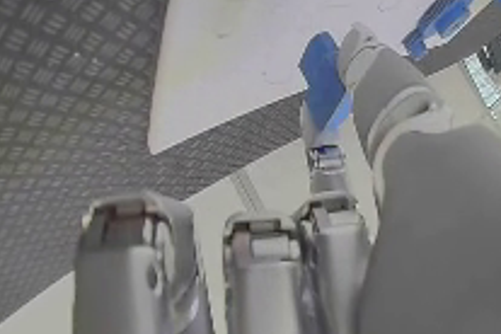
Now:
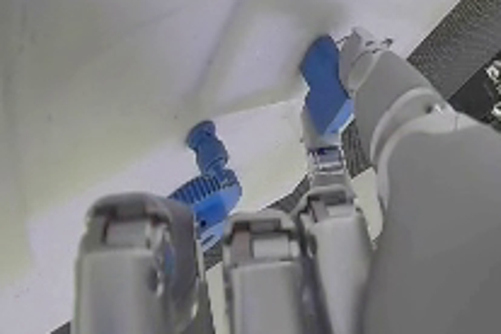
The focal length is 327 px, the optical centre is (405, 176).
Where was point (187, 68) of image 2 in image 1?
out of view
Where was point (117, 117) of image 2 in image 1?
out of view
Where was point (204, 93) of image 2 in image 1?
out of view
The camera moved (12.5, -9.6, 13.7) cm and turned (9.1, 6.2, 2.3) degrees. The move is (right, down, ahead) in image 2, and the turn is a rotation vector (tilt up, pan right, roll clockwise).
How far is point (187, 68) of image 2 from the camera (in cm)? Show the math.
Match in image 1: out of view, so can't triangulate
Depth ≈ 8.9 cm
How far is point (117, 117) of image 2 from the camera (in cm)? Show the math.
Match in image 1: out of view, so can't triangulate
Depth ≈ 7.7 cm
